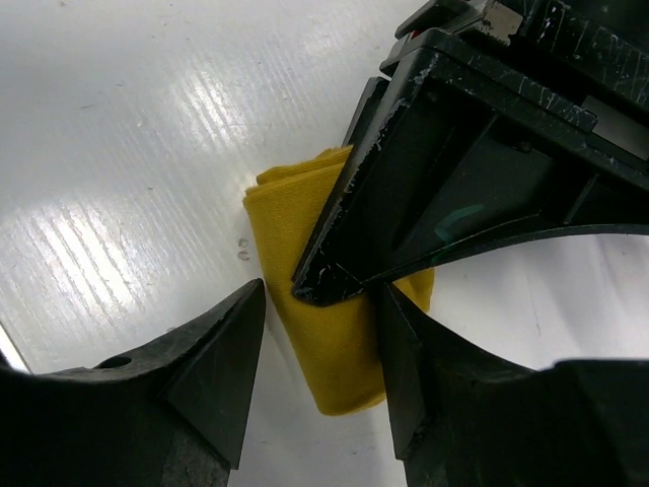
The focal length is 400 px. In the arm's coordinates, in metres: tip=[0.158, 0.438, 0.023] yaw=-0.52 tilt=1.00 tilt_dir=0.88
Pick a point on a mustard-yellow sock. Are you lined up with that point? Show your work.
Mustard-yellow sock: at (335, 337)
Spot straight below the gripper: (318, 291)
Error right in the image: about 0.003 m
Error up in the image: about -0.016 m
Image right, in the arm's axes = (cos(yaw), sin(yaw)) = (cos(-0.52), sin(-0.52)) = (0.868, -0.497)
Image up, in the arm's axes = (-sin(yaw), cos(yaw)) = (0.497, 0.868)
Move = error right * image right + error up * image up = 0.003 * (0.868, -0.497) + (-0.016) * (0.497, 0.868) = (-0.005, -0.015) m
Goal = tip + move = (0.158, 0.438) + (-0.005, -0.015) = (0.153, 0.423) m
Length of the move = sqrt((-0.005)^2 + (-0.015)^2) = 0.016 m
Lined up (within 0.02 m)? 0.016 < 0.02, so yes
